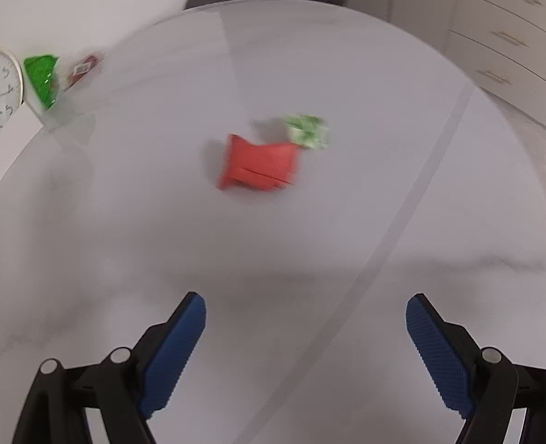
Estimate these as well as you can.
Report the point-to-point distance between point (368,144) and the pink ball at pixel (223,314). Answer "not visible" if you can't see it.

not visible

Which object has the greater depth, the white table at pixel (356,88) or point (355,273)? Answer "not visible" if you can't see it.

The white table at pixel (356,88).

How far back from the lens is the green-white wrapper at pixel (307,132)? Answer "not visible" if you can't see it.

About 265mm.

Looking at this photo, what's the depth of point (368,373)?

About 175mm.

What is the distance between the camera and point (315,237)?

About 232mm.

Locate a red wrapper and estimate the distance from the camera (millimetres). Answer "not visible" if you can't see it.

(259,163), 248mm

